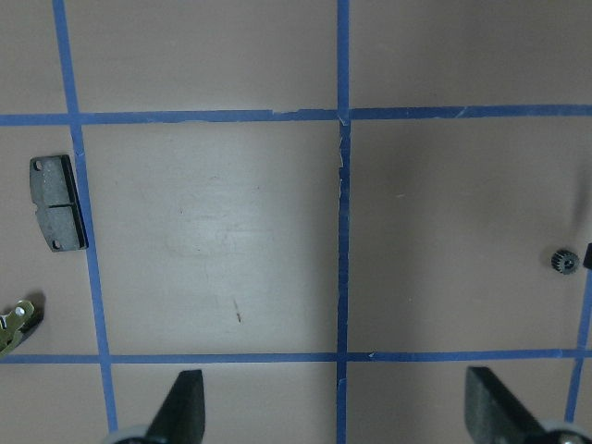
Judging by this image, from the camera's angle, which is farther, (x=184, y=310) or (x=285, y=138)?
(x=184, y=310)

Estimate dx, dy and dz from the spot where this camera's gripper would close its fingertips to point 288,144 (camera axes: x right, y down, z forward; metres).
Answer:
(-0.022, -0.129, 0.229)

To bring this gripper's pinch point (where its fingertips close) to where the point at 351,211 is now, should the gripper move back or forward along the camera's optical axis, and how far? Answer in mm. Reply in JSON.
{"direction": "forward", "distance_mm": 243}

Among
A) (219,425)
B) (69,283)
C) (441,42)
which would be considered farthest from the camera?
(219,425)

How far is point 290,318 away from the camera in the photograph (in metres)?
0.43

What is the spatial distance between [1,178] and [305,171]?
11.15 inches

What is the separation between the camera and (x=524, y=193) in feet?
1.30

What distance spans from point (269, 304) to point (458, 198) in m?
0.21

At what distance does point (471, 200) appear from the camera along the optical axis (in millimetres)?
399

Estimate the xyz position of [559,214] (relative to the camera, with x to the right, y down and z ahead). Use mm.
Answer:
(244, -9, 401)

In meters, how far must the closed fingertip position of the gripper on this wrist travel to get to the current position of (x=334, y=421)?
0.33

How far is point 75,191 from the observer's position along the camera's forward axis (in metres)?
0.40

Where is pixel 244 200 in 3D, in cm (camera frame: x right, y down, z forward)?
(-5.0, -2.2, 40.2)

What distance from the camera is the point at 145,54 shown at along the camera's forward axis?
1.221 feet

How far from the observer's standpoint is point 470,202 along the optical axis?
39.9cm

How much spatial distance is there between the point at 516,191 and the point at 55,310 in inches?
18.15

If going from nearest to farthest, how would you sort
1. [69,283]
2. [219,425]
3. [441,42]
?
1. [441,42]
2. [69,283]
3. [219,425]

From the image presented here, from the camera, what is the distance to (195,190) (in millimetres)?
400

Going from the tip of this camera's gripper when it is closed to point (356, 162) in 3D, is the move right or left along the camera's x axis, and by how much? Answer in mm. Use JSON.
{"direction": "right", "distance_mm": 41}

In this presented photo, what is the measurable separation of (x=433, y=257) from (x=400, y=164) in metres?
0.10

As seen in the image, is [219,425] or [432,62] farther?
[219,425]

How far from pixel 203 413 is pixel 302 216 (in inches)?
10.68

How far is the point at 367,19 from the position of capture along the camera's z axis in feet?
1.19

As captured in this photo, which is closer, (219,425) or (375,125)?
(375,125)

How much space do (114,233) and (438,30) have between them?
1.136ft

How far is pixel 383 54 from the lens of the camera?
370mm

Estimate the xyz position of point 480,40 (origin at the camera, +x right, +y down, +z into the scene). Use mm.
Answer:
(156, -157, 367)
